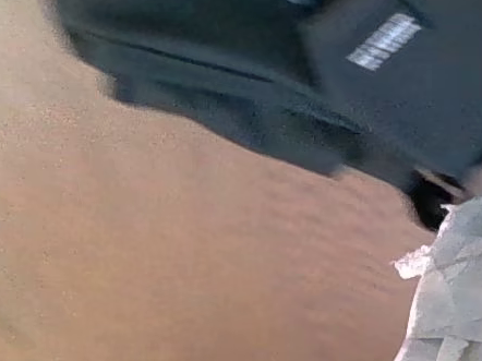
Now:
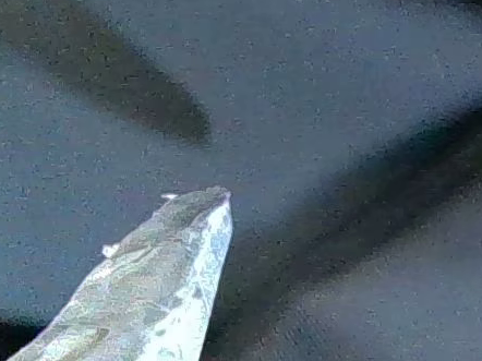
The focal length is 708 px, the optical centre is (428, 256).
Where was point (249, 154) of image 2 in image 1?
out of view
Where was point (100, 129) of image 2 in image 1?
out of view
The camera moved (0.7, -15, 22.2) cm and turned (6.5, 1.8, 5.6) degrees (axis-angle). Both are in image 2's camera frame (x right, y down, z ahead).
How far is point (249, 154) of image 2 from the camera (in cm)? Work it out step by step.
Same point in image 1: out of view, so can't triangulate
Estimated depth ≈ 15.8 cm
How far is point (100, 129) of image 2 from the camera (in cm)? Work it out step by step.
Same point in image 1: out of view, so can't triangulate
Estimated depth ≈ 15.6 cm
